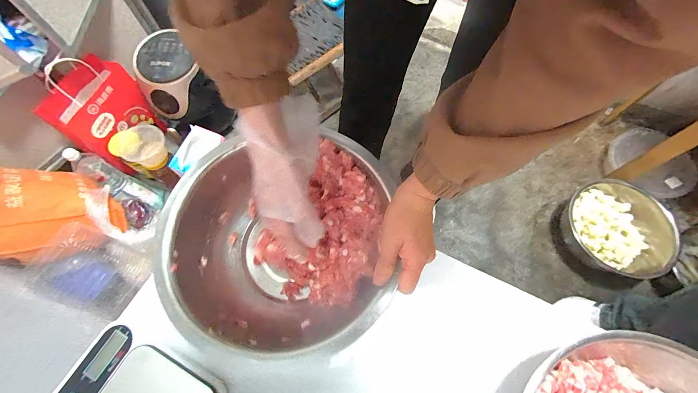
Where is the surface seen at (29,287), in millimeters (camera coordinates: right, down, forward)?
(-688, 197, 648)

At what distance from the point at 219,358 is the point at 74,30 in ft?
2.82

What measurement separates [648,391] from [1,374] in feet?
3.55

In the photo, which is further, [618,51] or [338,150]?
[338,150]

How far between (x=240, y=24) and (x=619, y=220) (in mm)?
1051

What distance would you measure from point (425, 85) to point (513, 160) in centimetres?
94.4

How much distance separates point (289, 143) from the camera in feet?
0.96

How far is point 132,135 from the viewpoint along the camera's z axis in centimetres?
84.0

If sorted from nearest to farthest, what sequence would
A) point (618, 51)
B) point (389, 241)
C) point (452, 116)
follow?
point (618, 51) → point (452, 116) → point (389, 241)

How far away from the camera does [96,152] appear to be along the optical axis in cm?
84.3

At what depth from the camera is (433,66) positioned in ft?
3.72

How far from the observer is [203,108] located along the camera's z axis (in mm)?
895

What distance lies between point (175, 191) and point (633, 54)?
43.4cm

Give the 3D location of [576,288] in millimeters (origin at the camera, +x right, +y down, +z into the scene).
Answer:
(621, 251, 819)

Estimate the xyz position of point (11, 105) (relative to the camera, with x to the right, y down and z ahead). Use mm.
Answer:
(-813, -220, 725)

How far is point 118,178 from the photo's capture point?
0.92 m

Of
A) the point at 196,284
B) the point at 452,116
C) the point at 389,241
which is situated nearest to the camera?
the point at 452,116

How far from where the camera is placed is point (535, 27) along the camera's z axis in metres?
0.20

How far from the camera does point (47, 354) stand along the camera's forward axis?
66.3 centimetres

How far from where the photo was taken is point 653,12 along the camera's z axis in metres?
0.16

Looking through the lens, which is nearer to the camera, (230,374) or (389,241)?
(389,241)

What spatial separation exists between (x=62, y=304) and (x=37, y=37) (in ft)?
2.07

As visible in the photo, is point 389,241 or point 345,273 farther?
point 345,273
